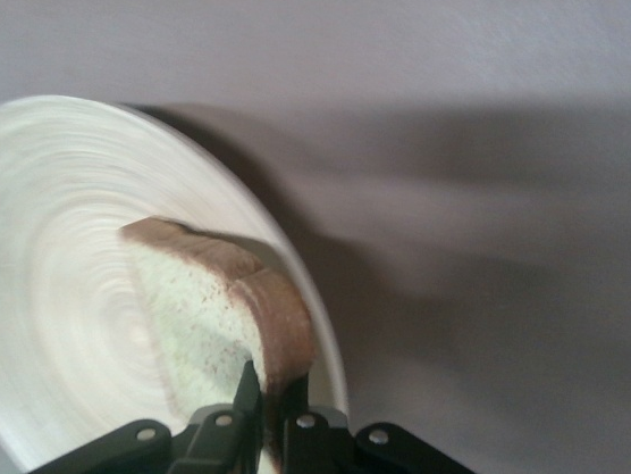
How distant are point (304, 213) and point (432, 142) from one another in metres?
0.070

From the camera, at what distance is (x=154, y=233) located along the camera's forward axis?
0.696 ft

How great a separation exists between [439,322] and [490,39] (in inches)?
4.85

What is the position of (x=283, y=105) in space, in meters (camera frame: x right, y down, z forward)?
(-0.015, -0.063, 0.207)

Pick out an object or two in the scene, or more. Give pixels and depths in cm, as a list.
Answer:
- bread (209, 319): 17.3 cm
- plate (44, 285): 29.1 cm

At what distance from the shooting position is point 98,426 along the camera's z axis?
12.46 inches

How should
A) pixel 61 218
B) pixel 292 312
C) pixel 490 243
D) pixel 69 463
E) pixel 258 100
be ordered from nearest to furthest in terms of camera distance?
pixel 69 463, pixel 292 312, pixel 490 243, pixel 258 100, pixel 61 218

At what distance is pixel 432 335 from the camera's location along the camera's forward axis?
212mm

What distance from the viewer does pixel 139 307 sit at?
0.270m

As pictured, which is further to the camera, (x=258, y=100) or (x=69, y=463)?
(x=258, y=100)

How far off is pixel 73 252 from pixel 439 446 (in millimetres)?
241

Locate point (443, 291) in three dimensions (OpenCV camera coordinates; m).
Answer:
(0.059, 0.025, 0.203)

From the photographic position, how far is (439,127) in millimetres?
184

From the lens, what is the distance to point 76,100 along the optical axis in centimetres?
21.0

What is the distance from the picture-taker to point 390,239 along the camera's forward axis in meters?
0.206

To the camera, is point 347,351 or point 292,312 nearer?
point 292,312

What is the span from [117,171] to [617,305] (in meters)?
0.238

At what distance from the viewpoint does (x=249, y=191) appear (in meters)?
0.227
